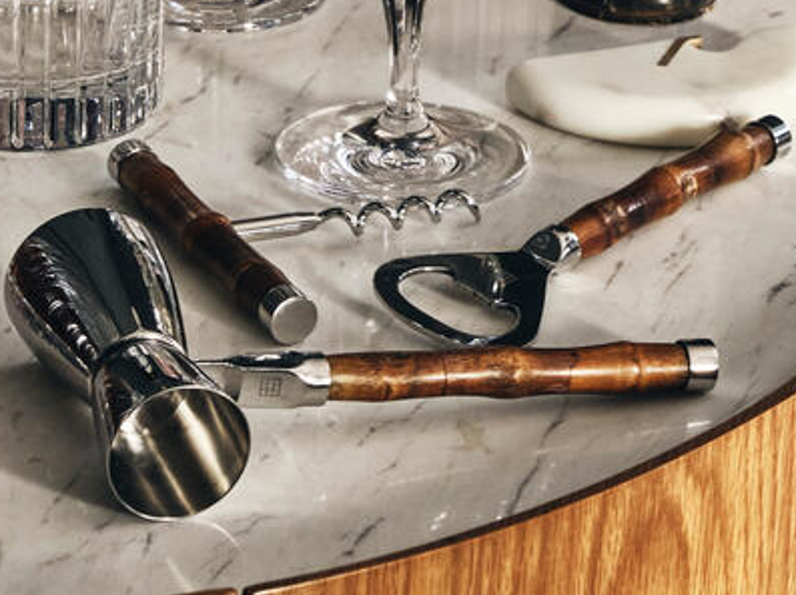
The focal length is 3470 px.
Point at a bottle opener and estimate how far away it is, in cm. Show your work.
Pixel: (578, 237)
Edge pixels: (406, 321), (786, 129)
Size in the image = sqrt((786 - 406)**2 + (321 - 129)**2) = 426 px
True size ~ 12.4 cm
Depth = focal length * true size / size in the image = 3470 * 12.4 / 426 = 101.0 cm
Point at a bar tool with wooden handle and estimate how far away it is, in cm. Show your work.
Pixel: (464, 371)
Edge pixels: (199, 367), (716, 367)
Size in the image = 716 - 199 = 517 px
True size ~ 13.9 cm
Depth = focal length * true size / size in the image = 3470 * 13.9 / 517 = 93.3 cm
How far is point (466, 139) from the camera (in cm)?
107.8
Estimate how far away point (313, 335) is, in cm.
97.1
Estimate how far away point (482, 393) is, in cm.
93.6
